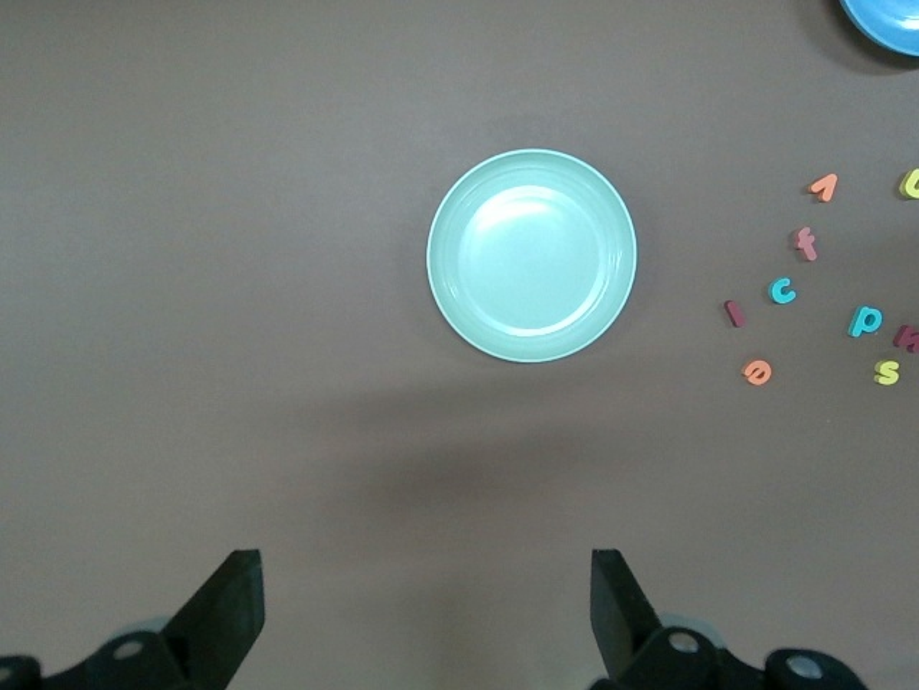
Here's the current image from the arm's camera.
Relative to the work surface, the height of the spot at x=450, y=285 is 0.017 metres.
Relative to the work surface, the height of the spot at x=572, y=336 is 0.016 metres.
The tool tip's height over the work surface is 0.401 metres.
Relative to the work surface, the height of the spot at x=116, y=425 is 0.000 metres.
